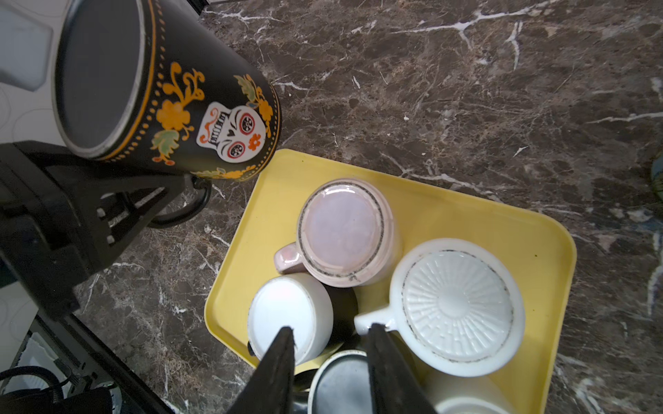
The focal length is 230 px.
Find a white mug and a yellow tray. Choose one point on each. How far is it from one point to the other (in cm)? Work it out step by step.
White mug: at (346, 247), depth ≈ 17.9 cm
Yellow tray: at (528, 240), depth ≈ 23.5 cm
Gap in the image plane ≈ 18.9 cm
Depth gap = 23.5 - 17.9 = 5.6 cm
Distance = √(gap in the image plane² + depth gap²) = √(18.9² + 5.6²) = 19.7 cm
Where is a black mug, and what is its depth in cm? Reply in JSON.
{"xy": [162, 102], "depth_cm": 12.4}
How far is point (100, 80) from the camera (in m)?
0.129
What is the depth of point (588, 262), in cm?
22.0
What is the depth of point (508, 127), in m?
0.274
